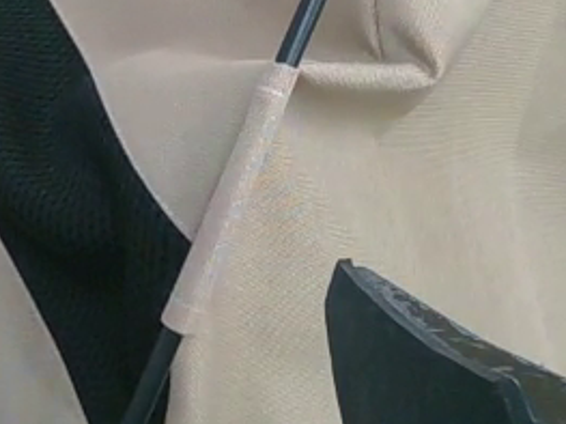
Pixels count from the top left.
**how far away is pixel (504,102) from the camera in this shot
Report lengths in centimeters. A rough figure will do. Answer in a sentence.**
Pixel (504,102) lies at roughly 35 cm from the camera.

**How far does pixel (134,259) lie from the point of view of this shot, in centimeters? A rough figure will do. Answer in a sentence.**
By my estimate, pixel (134,259) is 28 cm from the camera.

**Q: distance between pixel (504,102) and pixel (134,259), in centimeters? A rough figure will do. Answer in a sentence.**
The real-world distance between pixel (504,102) and pixel (134,259) is approximately 15 cm.

